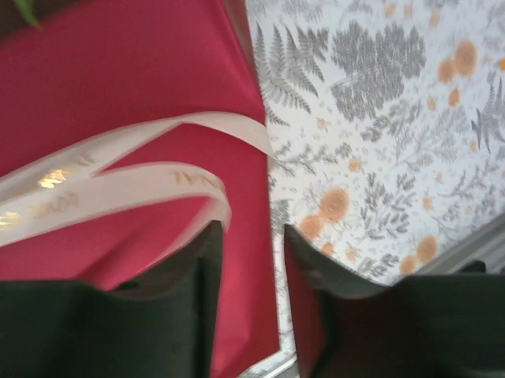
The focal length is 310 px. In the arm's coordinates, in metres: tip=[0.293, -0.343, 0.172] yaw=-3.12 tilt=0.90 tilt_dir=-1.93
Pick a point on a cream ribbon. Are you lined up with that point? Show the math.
Cream ribbon: pixel (57, 192)
Where the gripper would land if lowered vertically: (196, 206)
Gap right in the image ≈ -0.094 m
Gap up in the image ≈ 0.015 m
Image right, in the arm's axes = (cos(yaw), sin(yaw)) = (cos(-3.12), sin(-3.12)) = (-1.000, -0.022)
Image up, in the arm's axes = (-sin(yaw), cos(yaw)) = (0.022, -1.000)
Move = gap right × image right + gap up × image up = -0.094 × (-1.000, -0.022) + 0.015 × (0.022, -1.000) = (0.094, -0.013) m
Goal = tip + move = (0.293, -0.343) + (0.094, -0.013) = (0.387, -0.356) m
Distance to move = √(0.094² + (-0.013)²) = 0.095 m
Lined up (within 0.02 m)? 0.095 ≥ 0.02, so no
